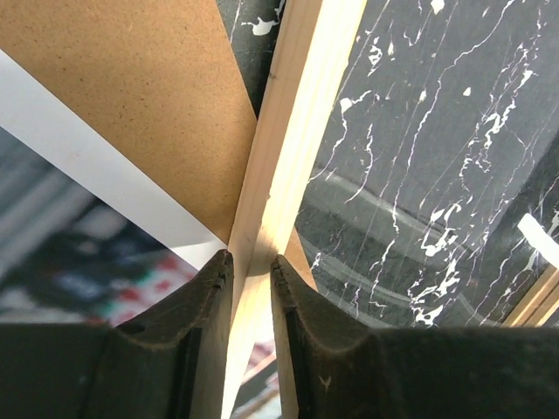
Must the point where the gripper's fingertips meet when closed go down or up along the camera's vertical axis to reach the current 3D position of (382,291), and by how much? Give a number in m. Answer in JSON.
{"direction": "down", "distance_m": 0.033}

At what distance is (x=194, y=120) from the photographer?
125 mm

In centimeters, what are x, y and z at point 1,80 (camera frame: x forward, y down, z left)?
(9.4, -3.4, 7.3)

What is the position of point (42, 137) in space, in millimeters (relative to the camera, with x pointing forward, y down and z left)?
(106, -21, 70)

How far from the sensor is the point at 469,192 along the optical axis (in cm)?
22.6

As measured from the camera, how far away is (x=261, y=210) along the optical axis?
5.44 inches

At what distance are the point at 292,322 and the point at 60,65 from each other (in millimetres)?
90

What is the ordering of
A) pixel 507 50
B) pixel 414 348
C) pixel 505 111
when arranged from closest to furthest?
pixel 414 348, pixel 507 50, pixel 505 111

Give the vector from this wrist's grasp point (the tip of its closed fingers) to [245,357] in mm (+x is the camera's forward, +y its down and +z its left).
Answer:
(30, 51, 4)

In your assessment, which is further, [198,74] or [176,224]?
[176,224]

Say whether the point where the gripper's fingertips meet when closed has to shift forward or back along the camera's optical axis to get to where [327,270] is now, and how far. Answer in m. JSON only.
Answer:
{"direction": "forward", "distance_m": 0.060}

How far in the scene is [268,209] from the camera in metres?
0.138

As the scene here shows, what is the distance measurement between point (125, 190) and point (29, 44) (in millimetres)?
51

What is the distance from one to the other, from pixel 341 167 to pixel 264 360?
0.125 metres

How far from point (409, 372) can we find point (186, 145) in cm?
11.2

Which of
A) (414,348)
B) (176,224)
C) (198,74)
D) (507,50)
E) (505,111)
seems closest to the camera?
(414,348)

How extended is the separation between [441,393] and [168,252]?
0.434 ft

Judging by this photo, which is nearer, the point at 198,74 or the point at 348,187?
the point at 198,74

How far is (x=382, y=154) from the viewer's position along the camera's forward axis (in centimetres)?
17.8

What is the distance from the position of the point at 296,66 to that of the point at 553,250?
317 mm

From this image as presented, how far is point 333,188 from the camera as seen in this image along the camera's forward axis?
0.176 metres

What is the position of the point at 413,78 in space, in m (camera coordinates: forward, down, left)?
(0.160, -0.054, -0.055)

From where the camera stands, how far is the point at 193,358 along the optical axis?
6.4cm

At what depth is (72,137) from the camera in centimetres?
11.0

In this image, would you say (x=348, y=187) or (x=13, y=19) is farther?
(x=348, y=187)

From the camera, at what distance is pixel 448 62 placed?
0.164 meters

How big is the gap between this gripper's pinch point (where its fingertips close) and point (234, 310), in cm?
2.6
